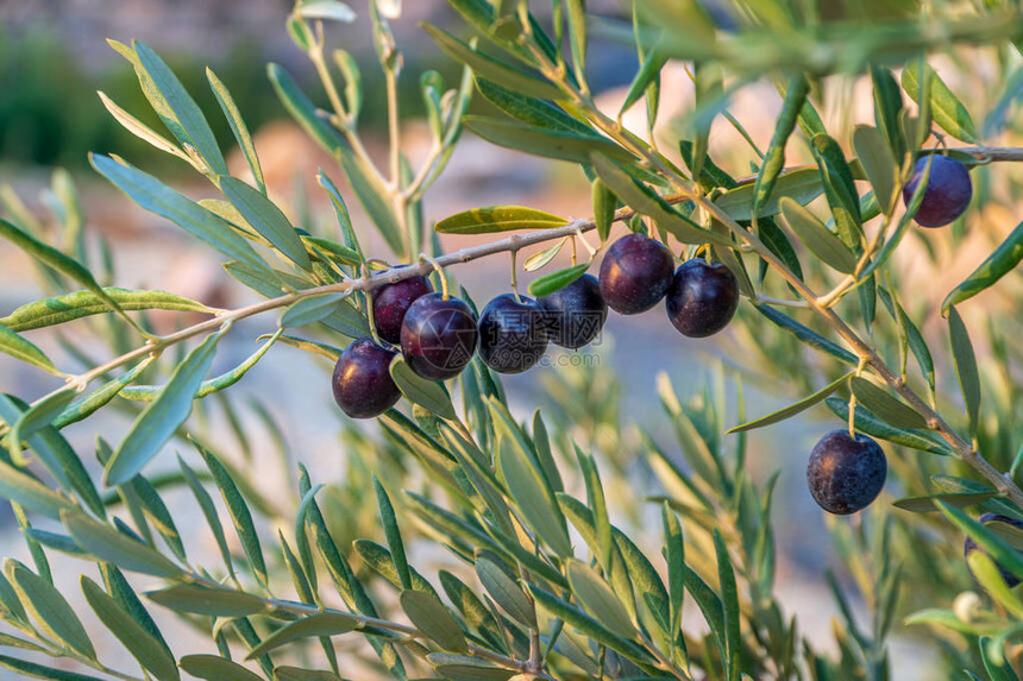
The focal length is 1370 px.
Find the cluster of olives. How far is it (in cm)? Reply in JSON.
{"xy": [525, 322], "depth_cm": 31.6}
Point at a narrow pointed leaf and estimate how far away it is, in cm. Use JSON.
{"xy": [177, 209], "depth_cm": 29.1}
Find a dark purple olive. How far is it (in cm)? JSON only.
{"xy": [438, 336], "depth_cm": 30.1}
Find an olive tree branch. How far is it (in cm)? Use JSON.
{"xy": [353, 285], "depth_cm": 30.2}
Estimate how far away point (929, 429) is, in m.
0.31
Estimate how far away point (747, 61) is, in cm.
20.5
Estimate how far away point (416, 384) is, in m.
0.30
